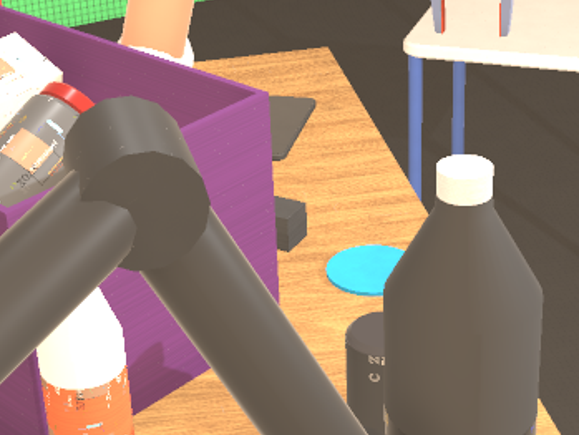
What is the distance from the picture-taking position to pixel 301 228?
4.213ft

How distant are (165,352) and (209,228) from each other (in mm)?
455

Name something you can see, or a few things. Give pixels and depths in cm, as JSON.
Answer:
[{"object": "bottle", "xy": [467, 377], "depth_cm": 73.6}, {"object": "coaster", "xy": [362, 269], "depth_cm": 123.1}]

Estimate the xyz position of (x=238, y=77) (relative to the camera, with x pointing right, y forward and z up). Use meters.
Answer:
(-0.064, 1.662, 0.176)

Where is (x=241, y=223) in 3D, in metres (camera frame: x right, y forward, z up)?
(-0.039, 1.080, -0.005)

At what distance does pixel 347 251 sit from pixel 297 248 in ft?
0.163

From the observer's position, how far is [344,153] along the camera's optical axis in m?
1.457

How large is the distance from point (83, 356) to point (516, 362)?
11.62 inches

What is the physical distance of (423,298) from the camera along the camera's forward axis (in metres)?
0.731

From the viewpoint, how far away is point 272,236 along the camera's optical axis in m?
1.116

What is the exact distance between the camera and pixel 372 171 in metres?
1.415

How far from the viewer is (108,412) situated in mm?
907

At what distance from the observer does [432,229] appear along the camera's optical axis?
0.732 m

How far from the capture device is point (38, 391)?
0.967 m
